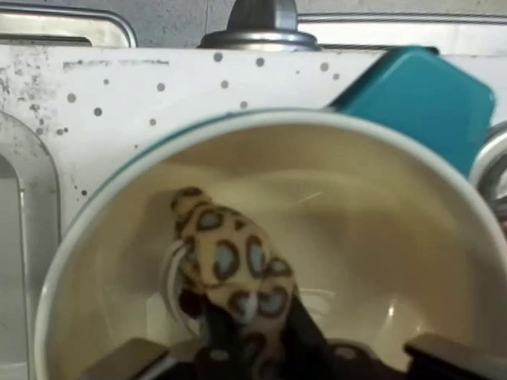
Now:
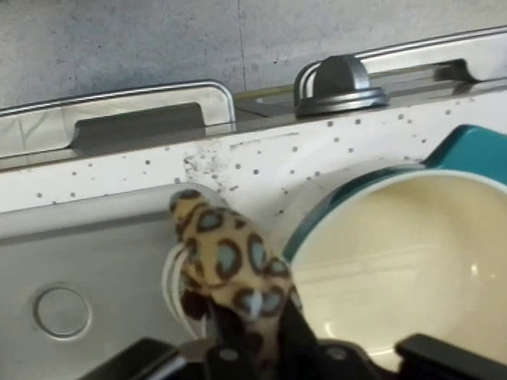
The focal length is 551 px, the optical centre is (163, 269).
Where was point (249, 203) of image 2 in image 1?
[81, 157]
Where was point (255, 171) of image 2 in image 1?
[96, 110]
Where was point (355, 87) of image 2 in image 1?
[276, 25]
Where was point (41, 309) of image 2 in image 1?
out of view
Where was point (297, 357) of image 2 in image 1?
on the gripper
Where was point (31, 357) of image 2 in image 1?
out of view
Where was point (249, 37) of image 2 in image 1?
[215, 22]
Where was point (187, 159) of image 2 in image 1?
out of view
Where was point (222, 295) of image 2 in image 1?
moved
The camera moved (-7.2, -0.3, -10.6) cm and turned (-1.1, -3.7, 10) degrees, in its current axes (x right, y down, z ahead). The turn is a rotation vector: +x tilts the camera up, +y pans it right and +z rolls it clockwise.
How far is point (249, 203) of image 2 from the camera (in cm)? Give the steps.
Match in image 1: (81, 157)
Lens distortion: small
Corrected for the turn = (81, 157) rotated by (1.1, 3.7, -10) degrees = (98, 160)
Parallax in x = 98 - 249 = -151 px
Pixels from centre = 98 - 163 = -65 px
Depth = (focal length * move right - pixels from centre * move ahead) / parallax = (551 * (-7.2) - (-65) * (-10.6)) / (-151) = (-3967.2 - 689) / (-151) = -4656.2 / (-151) = 30.8 cm
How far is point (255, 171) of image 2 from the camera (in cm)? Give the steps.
Match in image 1: (96, 110)
Lens distortion: small
Corrected for the turn = (96, 110) rotated by (1.1, 3.7, -10) degrees = (104, 111)
Parallax in x = 104 - 255 = -151 px
Pixels from centre = 104 - 163 = -59 px
Depth = (focal length * move right - pixels from centre * move ahead) / parallax = (551 * (-7.2) - (-59) * (-10.6)) / (-151) = (-3967.2 - 625.4) / (-151) = -4592.6 / (-151) = 30.4 cm
